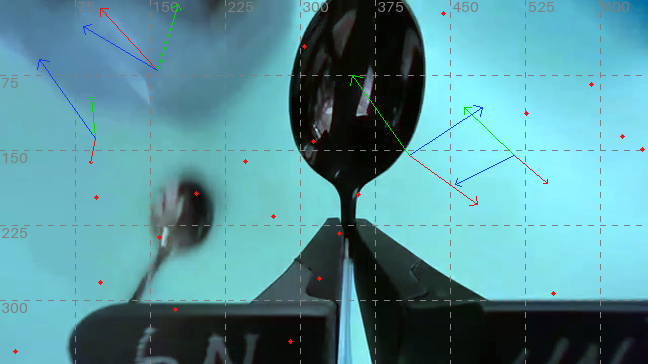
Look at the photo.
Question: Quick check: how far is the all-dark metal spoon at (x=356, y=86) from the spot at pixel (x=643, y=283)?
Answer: 25.1 cm.

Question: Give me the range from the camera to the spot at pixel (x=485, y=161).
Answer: 21.8 cm.

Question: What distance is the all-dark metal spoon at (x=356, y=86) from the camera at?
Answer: 9.6 cm.

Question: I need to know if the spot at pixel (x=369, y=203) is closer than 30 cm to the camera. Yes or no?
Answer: Yes.

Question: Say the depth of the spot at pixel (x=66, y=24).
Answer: 21.8 cm.

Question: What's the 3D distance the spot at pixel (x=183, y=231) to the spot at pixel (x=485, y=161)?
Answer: 20.4 cm.

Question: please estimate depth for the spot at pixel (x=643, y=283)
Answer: 21.3 cm.

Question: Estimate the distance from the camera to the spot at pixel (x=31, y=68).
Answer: 21.8 cm.

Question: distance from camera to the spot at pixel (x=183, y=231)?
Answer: 21.4 cm.

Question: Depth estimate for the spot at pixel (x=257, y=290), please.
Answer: 21.4 cm.

